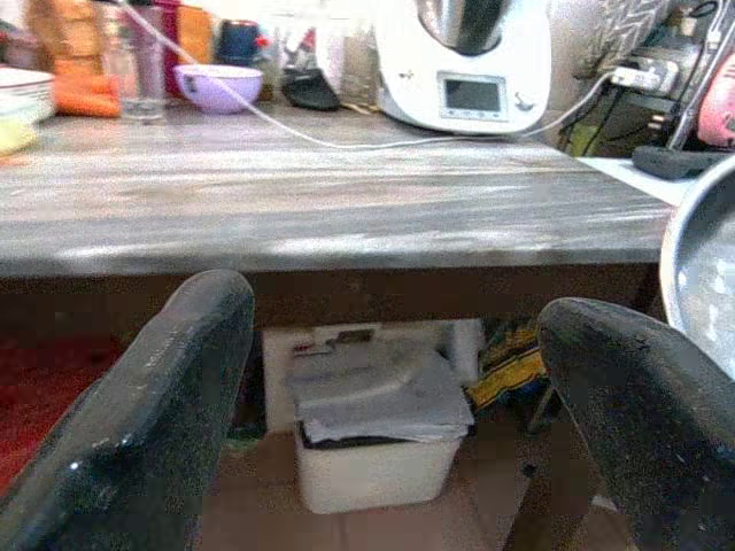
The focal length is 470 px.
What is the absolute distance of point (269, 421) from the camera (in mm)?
1020

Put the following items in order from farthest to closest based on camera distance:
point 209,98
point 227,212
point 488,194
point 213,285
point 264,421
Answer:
point 264,421 > point 209,98 > point 488,194 > point 227,212 > point 213,285

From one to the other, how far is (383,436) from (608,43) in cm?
82.8

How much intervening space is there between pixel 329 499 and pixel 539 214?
677 mm

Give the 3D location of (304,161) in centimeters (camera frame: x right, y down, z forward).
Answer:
(-7.7, -12.9, 53.5)

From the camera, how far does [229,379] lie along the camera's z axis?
8.7cm

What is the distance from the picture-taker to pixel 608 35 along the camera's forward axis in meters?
0.865

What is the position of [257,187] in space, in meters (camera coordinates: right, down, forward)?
(-0.109, -0.082, 0.444)

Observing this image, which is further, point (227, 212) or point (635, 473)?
point (227, 212)

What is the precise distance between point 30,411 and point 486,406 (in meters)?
0.814

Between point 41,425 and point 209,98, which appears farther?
point 209,98

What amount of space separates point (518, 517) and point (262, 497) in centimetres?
48.5

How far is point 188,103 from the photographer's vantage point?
75.9 cm

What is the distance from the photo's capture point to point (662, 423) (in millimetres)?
67

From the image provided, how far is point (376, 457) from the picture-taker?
815 mm

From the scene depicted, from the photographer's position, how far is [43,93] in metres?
0.564

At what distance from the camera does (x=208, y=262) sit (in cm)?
32.3

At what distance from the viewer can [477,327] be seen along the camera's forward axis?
0.992 metres

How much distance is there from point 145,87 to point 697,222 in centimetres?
64.2

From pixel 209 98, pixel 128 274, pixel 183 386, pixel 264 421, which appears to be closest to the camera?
pixel 183 386

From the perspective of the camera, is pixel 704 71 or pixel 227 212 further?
pixel 704 71

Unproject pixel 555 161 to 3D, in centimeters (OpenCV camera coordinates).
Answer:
(26.1, -16.0, 66.1)

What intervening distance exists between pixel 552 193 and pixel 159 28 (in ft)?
1.726
